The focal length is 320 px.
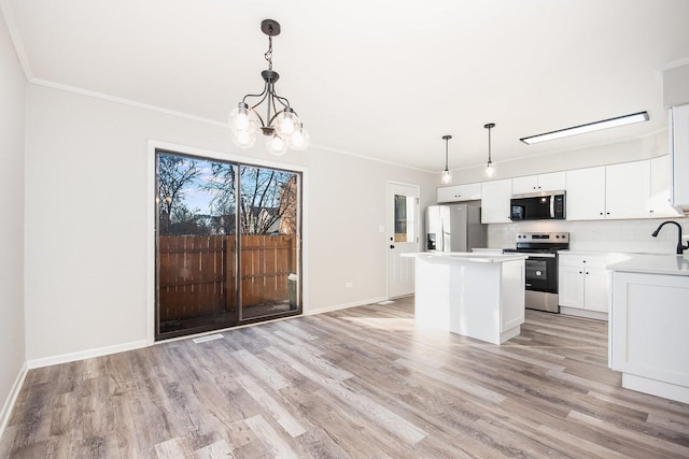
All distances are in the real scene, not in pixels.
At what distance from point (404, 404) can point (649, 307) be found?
1.88 meters

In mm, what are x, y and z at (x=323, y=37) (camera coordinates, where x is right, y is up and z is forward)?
(-140, 1284, 2107)

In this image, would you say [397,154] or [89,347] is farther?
[397,154]

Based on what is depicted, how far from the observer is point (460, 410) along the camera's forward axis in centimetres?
206

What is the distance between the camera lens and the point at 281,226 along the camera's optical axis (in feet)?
14.4

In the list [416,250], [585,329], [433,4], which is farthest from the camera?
[416,250]

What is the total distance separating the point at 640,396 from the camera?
2238mm

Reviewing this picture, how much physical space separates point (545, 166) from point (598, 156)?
663 mm

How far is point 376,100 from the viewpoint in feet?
10.2

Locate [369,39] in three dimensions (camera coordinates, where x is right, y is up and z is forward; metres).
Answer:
(0.17, 1.28, 2.13)

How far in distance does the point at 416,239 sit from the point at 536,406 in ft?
13.5

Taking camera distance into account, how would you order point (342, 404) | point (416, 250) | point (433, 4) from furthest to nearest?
point (416, 250), point (342, 404), point (433, 4)

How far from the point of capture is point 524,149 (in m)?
4.81

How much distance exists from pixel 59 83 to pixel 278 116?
2.31m

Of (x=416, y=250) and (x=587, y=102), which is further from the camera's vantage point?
(x=416, y=250)

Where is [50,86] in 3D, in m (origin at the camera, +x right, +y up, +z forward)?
(-2.56, 1.24, 2.75)

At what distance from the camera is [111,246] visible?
3.02m

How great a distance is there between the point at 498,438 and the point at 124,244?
345 cm

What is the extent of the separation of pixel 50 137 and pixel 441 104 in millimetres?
3604

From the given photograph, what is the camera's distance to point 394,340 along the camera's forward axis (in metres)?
3.42

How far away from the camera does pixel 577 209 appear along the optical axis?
4.66 m

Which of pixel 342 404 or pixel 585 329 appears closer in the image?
pixel 342 404

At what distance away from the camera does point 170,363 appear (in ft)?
9.17
